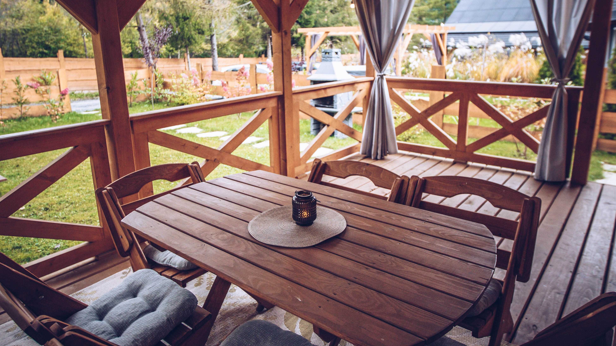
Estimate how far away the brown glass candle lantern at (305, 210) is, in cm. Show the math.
Opposite edges: (304, 190), (304, 226)
Physical size ≈ 15.2 cm
Size in the image = 226 - 190 = 36 px
Focal length ≈ 390 px
Depth = focal length * physical size / size in the image = 390 * 15.2 / 36 = 164.7 cm
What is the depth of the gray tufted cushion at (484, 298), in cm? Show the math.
Opposite edges: (496, 279), (468, 317)
Physical size ≈ 19.6 cm
Size in the image = sqrt((496 - 468)^2 + (317 - 279)^2) = 47 px
Depth = focal length * physical size / size in the image = 390 * 19.6 / 47 = 162.6 cm
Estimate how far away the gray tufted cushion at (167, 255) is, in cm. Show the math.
Opposite edges: (143, 248), (196, 268)
Physical size ≈ 28.1 cm
Size in the image = sqrt((196 - 143)^2 + (268 - 248)^2) = 57 px
Depth = focal length * physical size / size in the image = 390 * 28.1 / 57 = 192.3 cm
